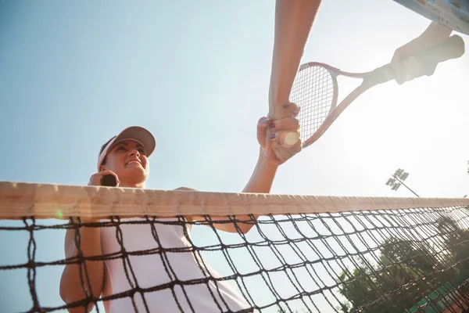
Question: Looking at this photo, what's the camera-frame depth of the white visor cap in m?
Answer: 1.130

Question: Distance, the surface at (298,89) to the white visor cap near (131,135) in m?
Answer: 0.806

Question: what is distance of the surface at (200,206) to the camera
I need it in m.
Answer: 0.645

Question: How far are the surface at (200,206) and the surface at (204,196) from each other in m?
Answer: 0.023

